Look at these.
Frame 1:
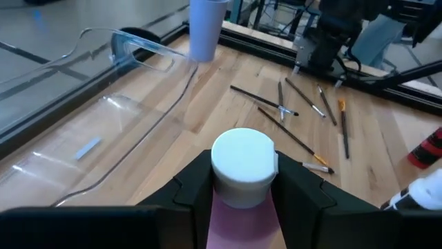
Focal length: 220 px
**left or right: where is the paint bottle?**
Right.

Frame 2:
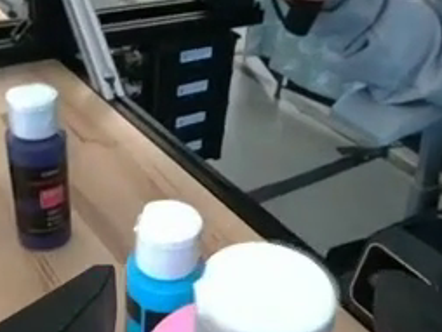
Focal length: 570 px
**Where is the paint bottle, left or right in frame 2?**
Left.

